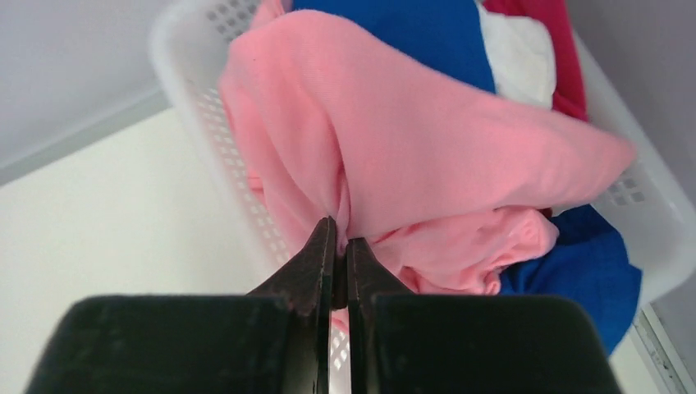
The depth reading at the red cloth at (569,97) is 23.2 centimetres.
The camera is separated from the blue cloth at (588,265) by 22.9 centimetres.
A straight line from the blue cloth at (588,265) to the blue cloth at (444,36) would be 17.2 centimetres long.
